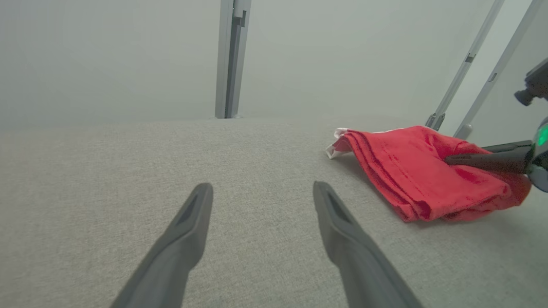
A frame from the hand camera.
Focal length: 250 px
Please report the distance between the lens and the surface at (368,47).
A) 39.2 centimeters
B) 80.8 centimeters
B
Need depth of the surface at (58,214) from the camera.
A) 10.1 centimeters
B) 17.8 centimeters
B
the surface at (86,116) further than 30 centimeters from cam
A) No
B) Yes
B
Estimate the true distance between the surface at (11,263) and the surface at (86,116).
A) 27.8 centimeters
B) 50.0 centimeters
B
